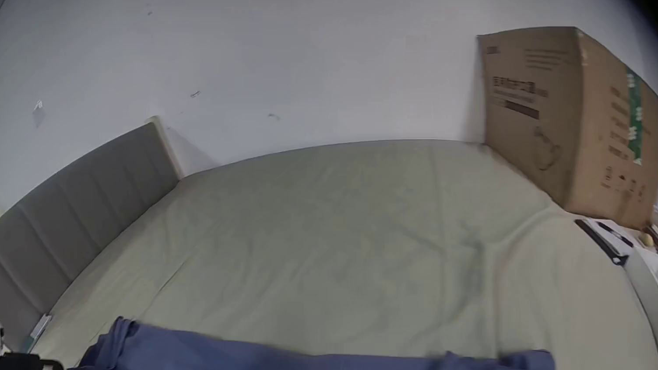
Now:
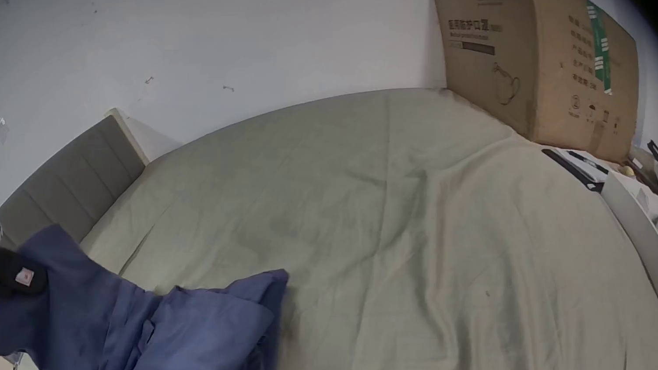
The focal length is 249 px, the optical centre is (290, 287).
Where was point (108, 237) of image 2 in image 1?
[140, 250]
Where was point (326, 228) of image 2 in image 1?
[391, 291]
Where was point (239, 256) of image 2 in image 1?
[299, 307]
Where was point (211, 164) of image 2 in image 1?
[256, 194]
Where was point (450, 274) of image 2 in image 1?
[502, 350]
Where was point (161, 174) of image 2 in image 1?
[199, 193]
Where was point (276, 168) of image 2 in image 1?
[330, 213]
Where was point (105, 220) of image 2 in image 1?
[135, 231]
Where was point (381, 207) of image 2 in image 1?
[441, 275]
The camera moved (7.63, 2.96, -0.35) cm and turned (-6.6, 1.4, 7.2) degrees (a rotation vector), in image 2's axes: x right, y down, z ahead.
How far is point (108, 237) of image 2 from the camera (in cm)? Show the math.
Match in image 1: (140, 250)
Lens distortion: too large to triangulate
Depth by eye: about 59.3 cm
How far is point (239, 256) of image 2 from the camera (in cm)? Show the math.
Match in image 1: (299, 307)
Lens distortion: small
With the camera's turn undone = (299, 307) rotated by (6.6, -1.4, -7.2) degrees = (294, 277)
Parallax in x = 294 - 239 = 55 px
Pixels from centre = 294 - 290 = 4 px
Depth = (focal length * move right - pixels from centre * move ahead) / parallax = (249 * 7.63 - 4 * (-0.35)) / 55 = (1899.87 - (-1.4)) / 55 = 1901.27 / 55 = 34.6 cm
